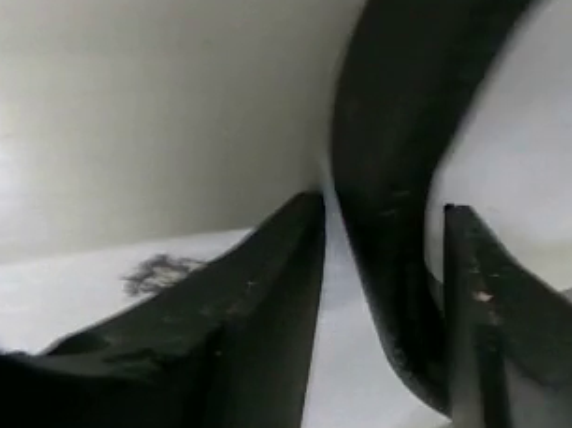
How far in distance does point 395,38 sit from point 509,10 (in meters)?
0.021

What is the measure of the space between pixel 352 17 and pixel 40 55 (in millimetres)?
51

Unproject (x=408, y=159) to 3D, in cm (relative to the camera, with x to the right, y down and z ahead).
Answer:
(2.0, -0.9, 12.0)

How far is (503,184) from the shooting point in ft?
0.543

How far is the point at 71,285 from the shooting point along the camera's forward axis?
0.145 metres

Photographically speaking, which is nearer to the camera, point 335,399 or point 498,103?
point 498,103

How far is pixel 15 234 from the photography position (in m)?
0.134

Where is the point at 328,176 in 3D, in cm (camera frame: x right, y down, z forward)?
(0.9, -0.8, 14.8)

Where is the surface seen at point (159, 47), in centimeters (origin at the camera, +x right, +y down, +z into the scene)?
(-2.0, -2.7, 12.0)

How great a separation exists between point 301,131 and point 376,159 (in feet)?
0.067

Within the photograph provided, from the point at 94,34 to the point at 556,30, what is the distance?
89 mm

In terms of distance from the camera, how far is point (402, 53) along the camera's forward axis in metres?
0.116

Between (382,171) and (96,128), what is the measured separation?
4.7 centimetres

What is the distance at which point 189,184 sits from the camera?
0.139 metres

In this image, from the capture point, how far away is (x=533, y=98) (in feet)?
0.500

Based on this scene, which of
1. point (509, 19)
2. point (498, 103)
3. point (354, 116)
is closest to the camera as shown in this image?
point (509, 19)

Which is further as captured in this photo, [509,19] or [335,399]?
[335,399]

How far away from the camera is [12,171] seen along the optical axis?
126mm

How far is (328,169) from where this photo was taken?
14.6cm

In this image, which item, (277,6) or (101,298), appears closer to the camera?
(277,6)

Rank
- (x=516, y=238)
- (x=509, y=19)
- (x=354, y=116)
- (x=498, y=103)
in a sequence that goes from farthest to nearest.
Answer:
(x=516, y=238) > (x=498, y=103) > (x=354, y=116) > (x=509, y=19)

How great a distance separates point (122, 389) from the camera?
0.177 feet

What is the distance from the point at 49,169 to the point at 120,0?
32 millimetres
